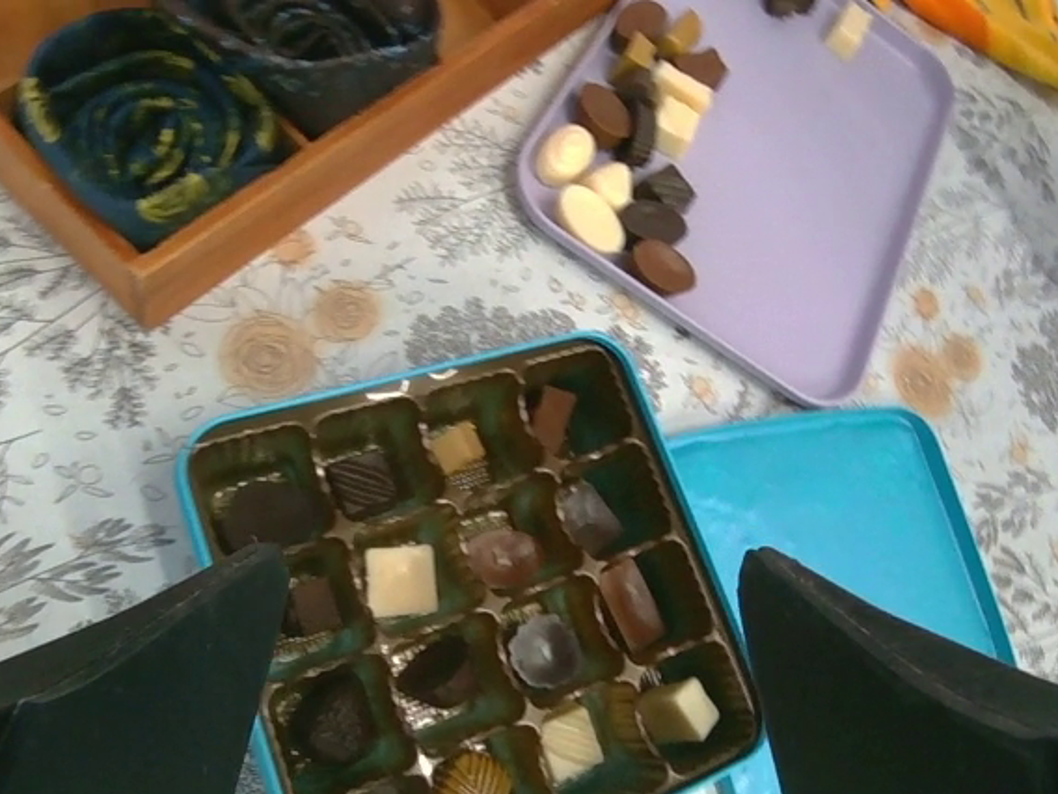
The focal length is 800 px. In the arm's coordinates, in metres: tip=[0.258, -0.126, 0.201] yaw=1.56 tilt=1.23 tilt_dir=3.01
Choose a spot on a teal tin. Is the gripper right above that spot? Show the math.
Teal tin: pixel (274, 442)
Spot straight below the gripper: (374, 646)
Error right in the image ~ -0.043 m
Error up in the image ~ 0.069 m
Image right, in the arm's axes = (cos(yaw), sin(yaw)) = (cos(1.56), sin(1.56)) = (0.011, 1.000)
Image up, in the arm's axes = (-sin(yaw), cos(yaw)) = (-1.000, 0.011)
Move = error right * image right + error up * image up = -0.043 * (0.011, 1.000) + 0.069 * (-1.000, 0.011) = (-0.069, -0.042) m
Goal = tip + move = (0.258, -0.126) + (-0.069, -0.042) = (0.189, -0.168) m
Length of the move = sqrt((-0.069)**2 + (-0.042)**2) = 0.081 m
Lined up (within 0.02 m)? 0.081 >= 0.02, so no
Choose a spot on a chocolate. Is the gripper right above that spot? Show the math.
Chocolate: pixel (660, 265)
Spot straight below the gripper: (374, 646)
Error right in the image ~ 0.131 m
Error up in the image ~ 0.192 m
Image right, in the arm's axes = (cos(yaw), sin(yaw)) = (cos(1.56), sin(1.56)) = (0.011, 1.000)
Image up, in the arm's axes = (-sin(yaw), cos(yaw)) = (-1.000, 0.011)
Move = error right * image right + error up * image up = 0.131 * (0.011, 1.000) + 0.192 * (-1.000, 0.011) = (-0.191, 0.133) m
Goal = tip + move = (0.258, -0.126) + (-0.191, 0.133) = (0.067, 0.007) m
Length of the move = sqrt((-0.191)**2 + 0.133**2) = 0.233 m
Lined up (within 0.02 m)? 0.233 >= 0.02, so no
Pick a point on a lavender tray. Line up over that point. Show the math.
Lavender tray: pixel (807, 163)
Spot straight below the gripper: (374, 646)
Error right in the image ~ 0.245 m
Error up in the image ~ 0.298 m
Image right, in the arm's axes = (cos(yaw), sin(yaw)) = (cos(1.56), sin(1.56)) = (0.011, 1.000)
Image up, in the arm's axes = (-sin(yaw), cos(yaw)) = (-1.000, 0.011)
Move = error right * image right + error up * image up = 0.245 * (0.011, 1.000) + 0.298 * (-1.000, 0.011) = (-0.295, 0.248) m
Goal = tip + move = (0.258, -0.126) + (-0.295, 0.248) = (-0.037, 0.122) m
Length of the move = sqrt((-0.295)**2 + 0.248**2) = 0.385 m
Lined up before moving (within 0.02 m)? 0.385 >= 0.02, so no
